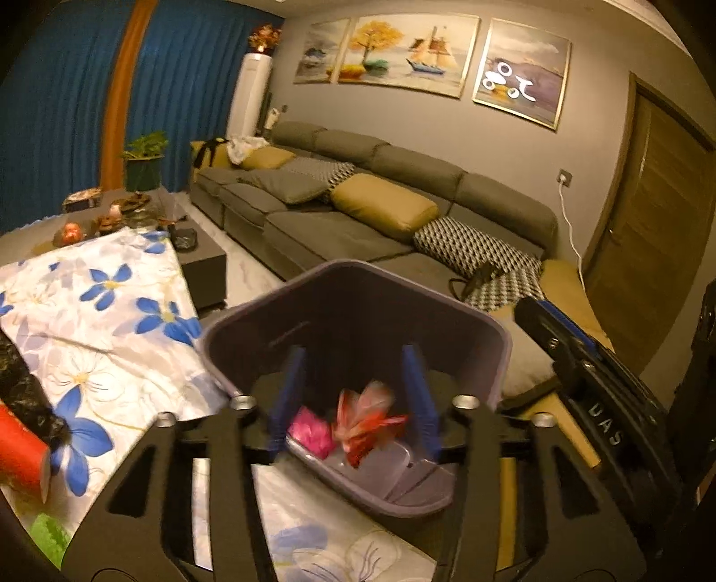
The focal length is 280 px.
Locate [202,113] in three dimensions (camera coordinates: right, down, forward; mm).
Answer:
(-1692, -1900, 2233)

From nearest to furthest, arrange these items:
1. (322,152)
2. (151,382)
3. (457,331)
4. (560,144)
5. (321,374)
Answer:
(151,382)
(457,331)
(321,374)
(560,144)
(322,152)

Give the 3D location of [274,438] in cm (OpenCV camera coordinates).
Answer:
(-2.3, 4.5, 6.8)

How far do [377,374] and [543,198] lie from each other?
161.3 centimetres

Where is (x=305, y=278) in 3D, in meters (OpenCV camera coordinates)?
(-0.055, -0.008, 0.299)

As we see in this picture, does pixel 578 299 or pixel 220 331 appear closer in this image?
pixel 220 331

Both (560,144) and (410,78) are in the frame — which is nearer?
(560,144)

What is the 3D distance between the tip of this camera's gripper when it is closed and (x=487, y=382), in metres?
0.161

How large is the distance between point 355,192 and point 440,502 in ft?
5.364

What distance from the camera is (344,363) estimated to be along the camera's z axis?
0.382 metres

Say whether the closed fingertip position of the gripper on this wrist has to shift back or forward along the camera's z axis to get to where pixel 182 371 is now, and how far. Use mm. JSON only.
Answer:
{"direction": "forward", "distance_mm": 72}

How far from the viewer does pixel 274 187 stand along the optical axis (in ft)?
5.226

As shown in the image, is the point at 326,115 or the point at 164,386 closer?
the point at 164,386

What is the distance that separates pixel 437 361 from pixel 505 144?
1.679 m

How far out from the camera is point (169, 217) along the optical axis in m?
0.986

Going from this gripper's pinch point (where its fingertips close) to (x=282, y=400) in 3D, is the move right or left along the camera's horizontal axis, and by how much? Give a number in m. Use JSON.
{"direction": "left", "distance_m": 0.024}

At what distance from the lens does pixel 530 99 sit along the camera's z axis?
1155mm

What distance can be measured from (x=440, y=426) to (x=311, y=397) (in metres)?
0.314

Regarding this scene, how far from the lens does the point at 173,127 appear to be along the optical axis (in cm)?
206.2

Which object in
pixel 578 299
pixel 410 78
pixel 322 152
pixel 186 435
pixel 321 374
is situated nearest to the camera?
pixel 186 435

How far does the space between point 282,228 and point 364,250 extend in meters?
0.431

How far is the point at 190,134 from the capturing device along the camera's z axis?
226.5cm

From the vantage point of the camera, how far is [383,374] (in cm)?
36.5

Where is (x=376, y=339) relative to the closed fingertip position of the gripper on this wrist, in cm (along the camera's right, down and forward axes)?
(2.9, 3.7, 22.5)

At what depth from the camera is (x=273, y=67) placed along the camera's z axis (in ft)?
7.893

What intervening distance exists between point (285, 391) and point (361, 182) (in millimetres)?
1692

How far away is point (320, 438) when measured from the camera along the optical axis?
9.71 inches
